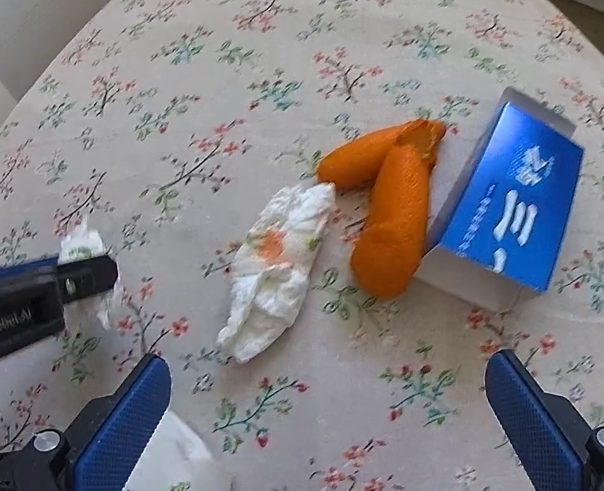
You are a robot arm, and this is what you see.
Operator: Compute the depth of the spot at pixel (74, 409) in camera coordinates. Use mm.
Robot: 193 mm.
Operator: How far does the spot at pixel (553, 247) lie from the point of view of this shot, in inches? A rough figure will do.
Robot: 6 in.
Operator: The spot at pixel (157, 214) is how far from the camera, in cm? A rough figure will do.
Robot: 24 cm.
